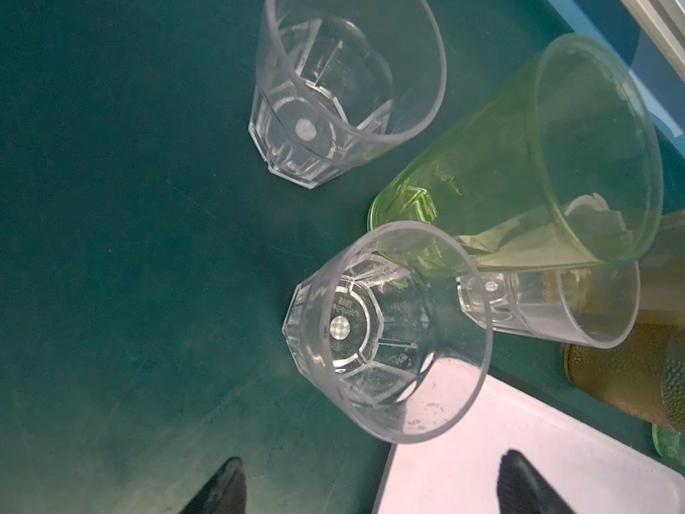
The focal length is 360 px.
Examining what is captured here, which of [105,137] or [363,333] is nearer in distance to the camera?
[105,137]

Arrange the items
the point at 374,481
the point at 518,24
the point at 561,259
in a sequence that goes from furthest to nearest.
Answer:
the point at 518,24 > the point at 374,481 > the point at 561,259

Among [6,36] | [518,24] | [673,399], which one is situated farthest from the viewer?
[518,24]

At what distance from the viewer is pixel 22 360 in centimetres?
16.7

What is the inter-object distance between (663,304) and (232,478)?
10.70 inches

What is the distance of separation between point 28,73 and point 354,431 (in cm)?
24.1

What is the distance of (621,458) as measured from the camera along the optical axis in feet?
1.051

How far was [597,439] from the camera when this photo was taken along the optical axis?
1.000 ft

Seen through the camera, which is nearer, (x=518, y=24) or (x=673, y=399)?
(x=673, y=399)

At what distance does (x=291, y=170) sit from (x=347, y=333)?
0.322 feet

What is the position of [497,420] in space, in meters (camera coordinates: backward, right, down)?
(-0.264, 0.118, 0.116)

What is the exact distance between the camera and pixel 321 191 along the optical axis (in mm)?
228

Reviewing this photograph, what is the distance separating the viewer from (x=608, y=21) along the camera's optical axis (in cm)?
33.0

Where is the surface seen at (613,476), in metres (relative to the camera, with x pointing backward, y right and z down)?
(-0.313, 0.252, 0.191)

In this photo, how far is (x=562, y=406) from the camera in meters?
0.297

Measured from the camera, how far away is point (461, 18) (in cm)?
29.4

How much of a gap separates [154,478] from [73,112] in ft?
0.554

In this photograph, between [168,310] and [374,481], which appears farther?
[374,481]

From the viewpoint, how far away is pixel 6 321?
6.54 inches

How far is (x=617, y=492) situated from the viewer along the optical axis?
0.314m

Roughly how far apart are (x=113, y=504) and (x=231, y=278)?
0.108 metres

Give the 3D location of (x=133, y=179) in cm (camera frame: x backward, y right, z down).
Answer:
(-18.9, -10.4, -3.7)

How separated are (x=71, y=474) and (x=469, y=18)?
38.7cm
